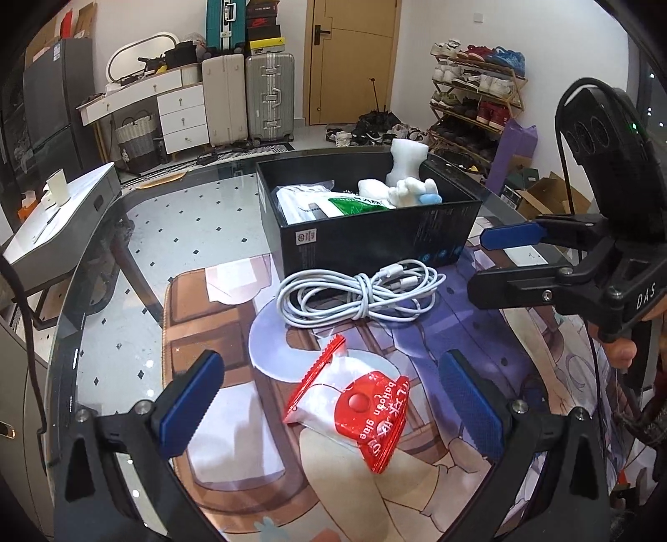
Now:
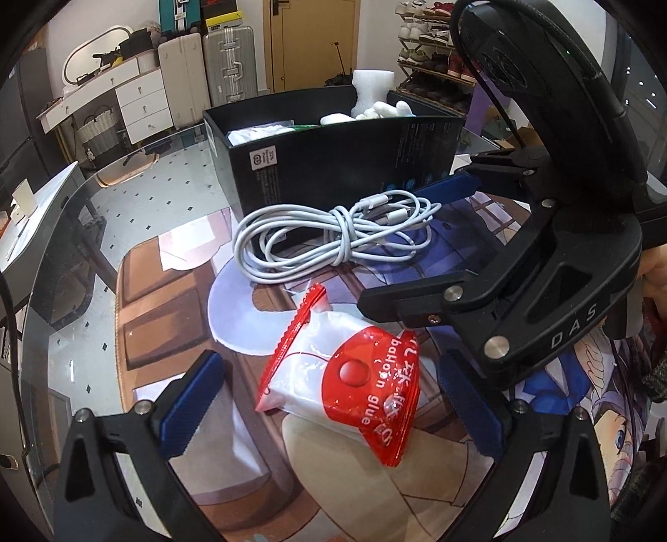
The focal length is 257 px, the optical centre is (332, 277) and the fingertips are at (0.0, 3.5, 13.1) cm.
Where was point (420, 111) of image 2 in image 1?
[444, 188]
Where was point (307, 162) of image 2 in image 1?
[340, 237]
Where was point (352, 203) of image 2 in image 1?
[373, 272]
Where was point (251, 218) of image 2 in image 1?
[292, 278]
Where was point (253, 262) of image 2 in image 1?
[290, 310]
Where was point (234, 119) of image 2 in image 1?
[281, 175]
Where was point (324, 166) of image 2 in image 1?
[356, 240]
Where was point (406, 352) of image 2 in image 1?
[398, 392]
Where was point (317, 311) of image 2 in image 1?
[337, 355]
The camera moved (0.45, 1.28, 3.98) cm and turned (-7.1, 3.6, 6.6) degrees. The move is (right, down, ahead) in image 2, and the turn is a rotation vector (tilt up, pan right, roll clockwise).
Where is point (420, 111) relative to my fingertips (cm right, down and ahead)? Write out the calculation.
Same point in image 1: (444, 188)
Lens distortion: too large to triangulate
Estimated depth ≈ 18.0 cm
Right of the camera ≈ 7.6 cm
Down from the camera ≈ -14.4 cm
Offset = (right, down, depth) − fingertips = (7.6, -14.4, 18.0) − (0.0, 3.5, 13.1) = (7.6, -17.9, 4.9) cm
Is that point where the fingertips would close? no
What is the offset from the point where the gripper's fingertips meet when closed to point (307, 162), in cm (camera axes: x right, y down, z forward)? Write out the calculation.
Same point in image 1: (340, 237)
Lens distortion: too large to triangulate
Estimated depth ≈ 11.7 cm
Right of the camera ≈ -1.2 cm
Down from the camera ≈ -5.7 cm
Offset = (right, down, depth) − fingertips = (-1.2, -5.7, 11.7) − (0.0, 3.5, 13.1) = (-1.2, -9.2, -1.4) cm
Is that point where the fingertips would close? no
